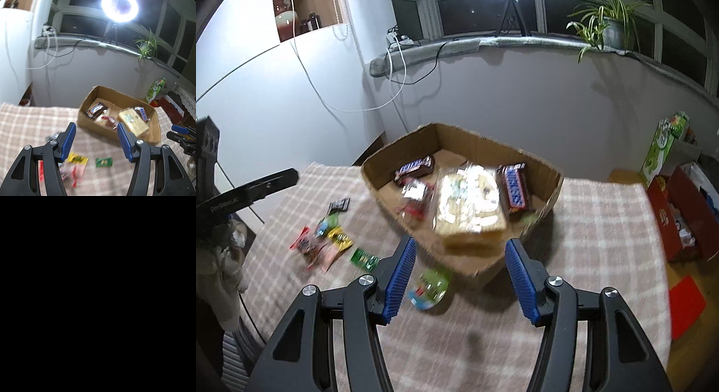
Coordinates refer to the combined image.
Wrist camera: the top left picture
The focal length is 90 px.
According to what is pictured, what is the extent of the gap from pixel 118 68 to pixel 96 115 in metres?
0.494

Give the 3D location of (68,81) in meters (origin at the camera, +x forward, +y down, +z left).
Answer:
(0.652, -0.121, 0.216)

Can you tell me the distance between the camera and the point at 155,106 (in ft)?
2.521

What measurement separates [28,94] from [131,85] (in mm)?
906

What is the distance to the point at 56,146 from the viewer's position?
0.223 feet

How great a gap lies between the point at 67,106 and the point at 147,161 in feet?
2.683

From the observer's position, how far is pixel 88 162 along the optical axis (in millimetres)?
186

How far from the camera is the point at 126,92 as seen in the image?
0.835m

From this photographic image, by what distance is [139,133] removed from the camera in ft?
0.788

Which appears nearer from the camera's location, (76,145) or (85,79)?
(76,145)

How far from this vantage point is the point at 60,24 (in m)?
0.872

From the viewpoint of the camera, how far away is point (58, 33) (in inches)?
37.16

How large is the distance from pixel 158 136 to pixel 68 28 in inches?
55.94

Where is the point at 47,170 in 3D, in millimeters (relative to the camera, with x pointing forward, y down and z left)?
(40, 48, 33)

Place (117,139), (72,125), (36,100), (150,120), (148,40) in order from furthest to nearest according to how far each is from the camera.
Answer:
(36,100) > (148,40) > (150,120) > (117,139) > (72,125)

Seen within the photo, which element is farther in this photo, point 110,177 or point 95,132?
point 95,132

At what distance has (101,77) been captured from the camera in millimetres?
688
